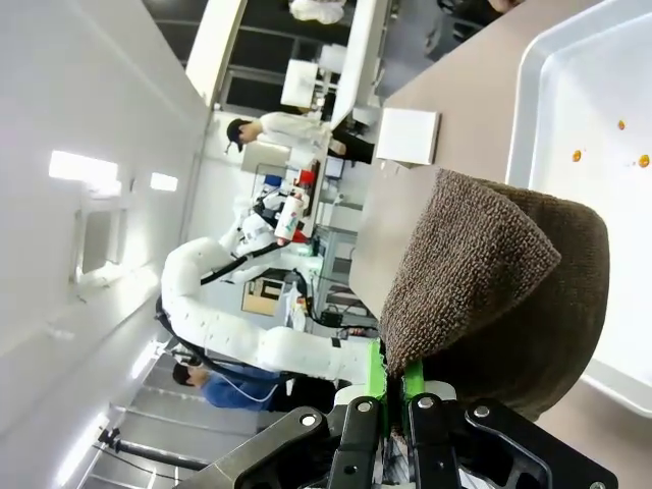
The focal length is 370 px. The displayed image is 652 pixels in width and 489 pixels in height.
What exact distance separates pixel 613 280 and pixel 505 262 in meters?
0.238

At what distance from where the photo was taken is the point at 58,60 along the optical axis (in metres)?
1.606

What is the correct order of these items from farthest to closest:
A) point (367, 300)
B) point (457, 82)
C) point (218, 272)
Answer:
point (218, 272), point (367, 300), point (457, 82)

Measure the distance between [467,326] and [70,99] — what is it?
266.6 cm

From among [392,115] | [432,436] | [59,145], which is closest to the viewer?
[432,436]

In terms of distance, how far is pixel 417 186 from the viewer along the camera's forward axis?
0.728 metres

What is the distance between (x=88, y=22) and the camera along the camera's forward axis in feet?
5.740

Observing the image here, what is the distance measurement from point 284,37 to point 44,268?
16.568ft

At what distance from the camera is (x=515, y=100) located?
0.381 m

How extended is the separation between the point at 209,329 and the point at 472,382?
2.854ft

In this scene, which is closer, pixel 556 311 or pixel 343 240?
pixel 556 311

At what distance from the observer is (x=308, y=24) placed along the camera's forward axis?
5.212 meters

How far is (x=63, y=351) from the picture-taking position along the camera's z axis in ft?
7.666

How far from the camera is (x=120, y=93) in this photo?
260.8 centimetres

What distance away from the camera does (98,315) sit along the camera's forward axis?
2943 millimetres

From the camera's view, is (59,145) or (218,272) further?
(59,145)

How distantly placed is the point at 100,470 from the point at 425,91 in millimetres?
3583

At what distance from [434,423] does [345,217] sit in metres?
3.409

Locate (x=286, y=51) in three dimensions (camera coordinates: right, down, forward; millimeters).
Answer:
(-546, -3310, 5408)

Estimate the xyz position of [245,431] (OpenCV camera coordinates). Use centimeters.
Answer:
(-87.9, 205.0, 395.1)

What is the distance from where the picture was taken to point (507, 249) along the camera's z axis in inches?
4.04

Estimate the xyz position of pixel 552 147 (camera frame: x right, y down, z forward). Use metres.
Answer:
(0.257, -0.120, 0.344)

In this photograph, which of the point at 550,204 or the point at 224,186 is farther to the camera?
the point at 224,186
